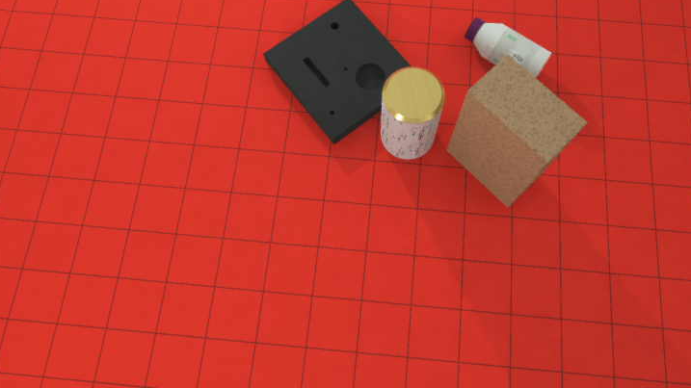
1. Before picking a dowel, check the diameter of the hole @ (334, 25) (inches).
0.4
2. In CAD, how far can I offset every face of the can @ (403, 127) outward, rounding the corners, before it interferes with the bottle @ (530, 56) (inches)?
4.2
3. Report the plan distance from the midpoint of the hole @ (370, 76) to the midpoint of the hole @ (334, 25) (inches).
3.4
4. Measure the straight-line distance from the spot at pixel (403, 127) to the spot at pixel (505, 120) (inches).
4.5
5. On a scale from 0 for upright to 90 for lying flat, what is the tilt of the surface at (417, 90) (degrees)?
90
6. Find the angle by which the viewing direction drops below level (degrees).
74
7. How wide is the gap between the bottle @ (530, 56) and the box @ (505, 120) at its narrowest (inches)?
2.7
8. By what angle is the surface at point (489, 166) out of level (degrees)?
90
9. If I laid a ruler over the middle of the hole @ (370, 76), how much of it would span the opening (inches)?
1.5
